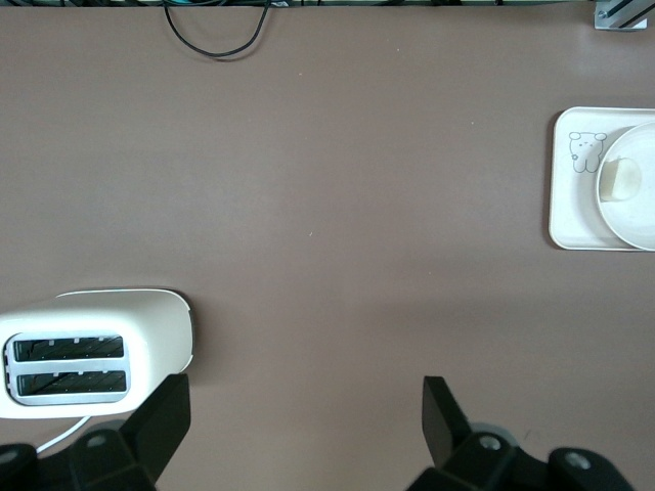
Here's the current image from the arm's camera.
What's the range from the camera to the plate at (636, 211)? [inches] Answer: It's about 24.5 inches away.
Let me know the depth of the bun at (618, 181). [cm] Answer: Somewhere near 62.0 centimetres.
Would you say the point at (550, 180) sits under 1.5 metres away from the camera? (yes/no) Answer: yes
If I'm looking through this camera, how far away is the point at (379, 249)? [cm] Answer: 62.4 centimetres from the camera.
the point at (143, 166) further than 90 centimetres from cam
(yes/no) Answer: no
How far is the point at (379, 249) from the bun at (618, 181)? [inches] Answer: Just about 15.5 inches.
